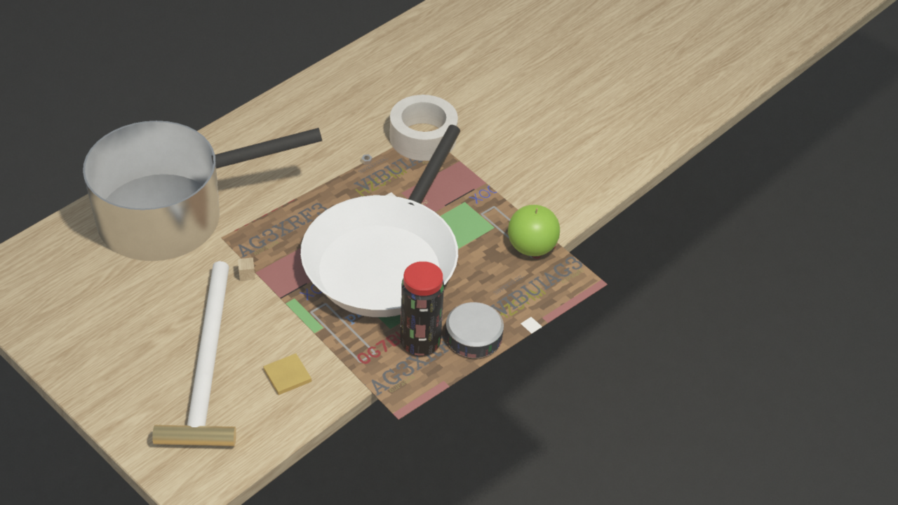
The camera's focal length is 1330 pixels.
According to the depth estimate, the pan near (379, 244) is 2.10 meters from the camera.
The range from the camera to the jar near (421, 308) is 1.88 meters.
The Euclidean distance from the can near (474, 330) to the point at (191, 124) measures 1.66 meters.
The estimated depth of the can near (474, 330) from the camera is 1.95 meters.
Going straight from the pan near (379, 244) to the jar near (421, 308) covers 0.26 meters.
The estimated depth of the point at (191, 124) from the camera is 3.39 meters.
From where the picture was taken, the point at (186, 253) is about 2.08 meters away.
